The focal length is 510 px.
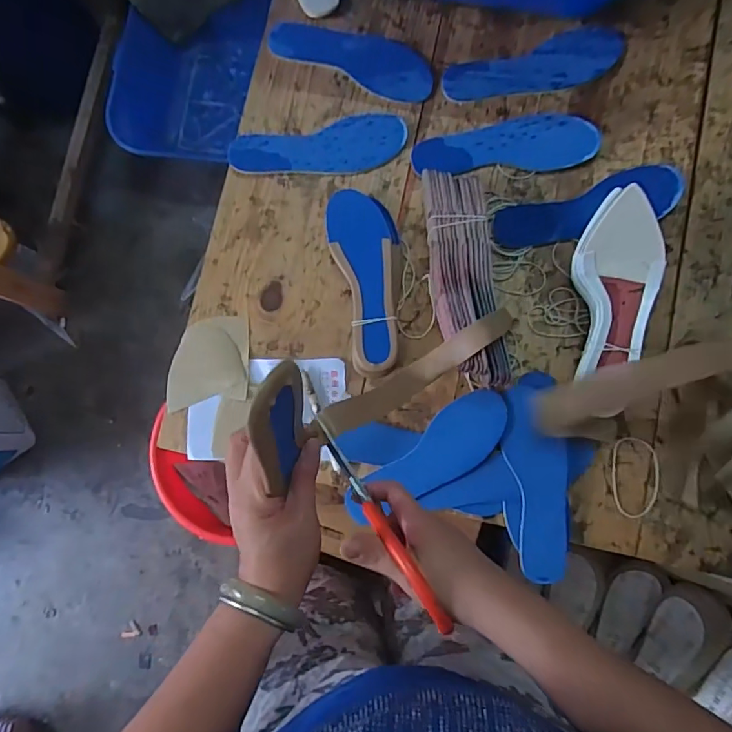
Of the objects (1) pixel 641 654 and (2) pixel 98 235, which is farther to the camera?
(2) pixel 98 235

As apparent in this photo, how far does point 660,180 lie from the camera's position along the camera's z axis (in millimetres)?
636

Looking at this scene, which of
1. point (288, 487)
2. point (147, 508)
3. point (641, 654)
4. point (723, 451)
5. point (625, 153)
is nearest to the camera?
point (288, 487)

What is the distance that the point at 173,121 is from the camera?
4.906ft

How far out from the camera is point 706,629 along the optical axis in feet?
3.027

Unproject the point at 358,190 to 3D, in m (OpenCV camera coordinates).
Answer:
(-0.010, -0.234, 0.681)

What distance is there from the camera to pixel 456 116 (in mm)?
687

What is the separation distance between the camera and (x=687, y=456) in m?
0.600

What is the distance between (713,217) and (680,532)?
0.390 meters

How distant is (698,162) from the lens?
655 mm

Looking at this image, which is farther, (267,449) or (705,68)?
(705,68)

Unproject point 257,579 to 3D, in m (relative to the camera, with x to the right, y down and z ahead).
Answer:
(-0.079, 0.155, 0.372)

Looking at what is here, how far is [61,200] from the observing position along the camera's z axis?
4.636 ft

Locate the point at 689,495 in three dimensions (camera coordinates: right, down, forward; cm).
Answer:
(38.0, 15.2, 60.1)

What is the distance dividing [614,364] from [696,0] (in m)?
0.524

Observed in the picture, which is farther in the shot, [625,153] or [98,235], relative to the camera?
[98,235]

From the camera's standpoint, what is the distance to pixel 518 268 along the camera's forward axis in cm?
65.2

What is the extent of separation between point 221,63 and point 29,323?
0.928 metres

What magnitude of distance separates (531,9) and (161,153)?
3.705 feet

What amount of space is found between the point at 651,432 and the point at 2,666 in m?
1.661

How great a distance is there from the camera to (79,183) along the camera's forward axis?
4.666ft

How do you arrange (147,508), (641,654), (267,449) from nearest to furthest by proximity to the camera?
(267,449) → (641,654) → (147,508)

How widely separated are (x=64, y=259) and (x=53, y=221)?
10.4cm
